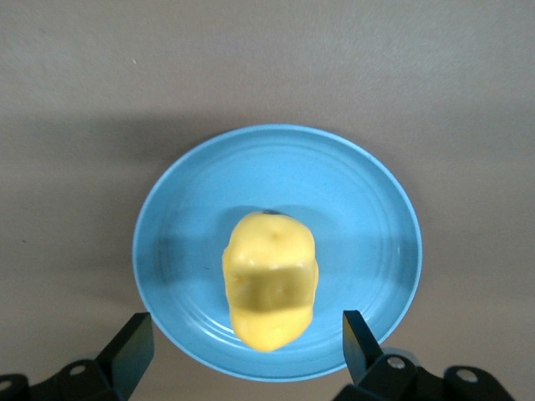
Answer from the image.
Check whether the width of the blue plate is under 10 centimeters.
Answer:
no
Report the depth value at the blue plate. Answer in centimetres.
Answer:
around 22.0 centimeters
